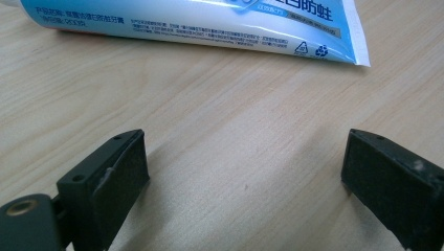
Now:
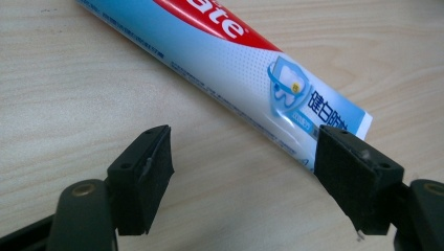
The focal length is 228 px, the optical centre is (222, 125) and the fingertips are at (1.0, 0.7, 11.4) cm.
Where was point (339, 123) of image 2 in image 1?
[316, 7]
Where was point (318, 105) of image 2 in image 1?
out of view
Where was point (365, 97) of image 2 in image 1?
out of view
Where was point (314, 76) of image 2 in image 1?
out of view
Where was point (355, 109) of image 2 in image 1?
out of view
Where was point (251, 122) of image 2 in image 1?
[226, 36]
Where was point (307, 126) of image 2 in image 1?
[279, 11]
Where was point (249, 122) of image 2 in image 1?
[225, 38]
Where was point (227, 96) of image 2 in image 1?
[190, 22]
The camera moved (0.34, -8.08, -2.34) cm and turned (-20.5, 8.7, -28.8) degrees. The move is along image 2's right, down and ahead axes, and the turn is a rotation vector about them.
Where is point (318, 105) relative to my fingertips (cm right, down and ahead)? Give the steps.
Match in image 1: out of view, so can't triangulate
Estimated depth ≈ 12.2 cm
Right of the camera = (x - centre x) · depth / focal length = (318 - 222) · 12.2 / 228 = 5.1 cm
Down from the camera = (y - centre y) · depth / focal length = (105 - 125) · 12.2 / 228 = -1.1 cm
Offset = (right, down, depth) - fingertips = (5.1, -1.1, 12.2) - (1.0, 0.7, 11.4) = (4.1, -1.8, 0.8) cm
Between the fingers? maybe
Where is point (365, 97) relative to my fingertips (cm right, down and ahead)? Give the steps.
Match in image 1: out of view, so can't triangulate
Estimated depth ≈ 16.5 cm
Right of the camera ≈ 10.5 cm
Down from the camera ≈ -2.0 cm
Offset = (right, down, depth) - fingertips = (10.5, -2.0, 16.5) - (1.0, 0.7, 11.4) = (9.5, -2.7, 5.1) cm
Between the fingers? no
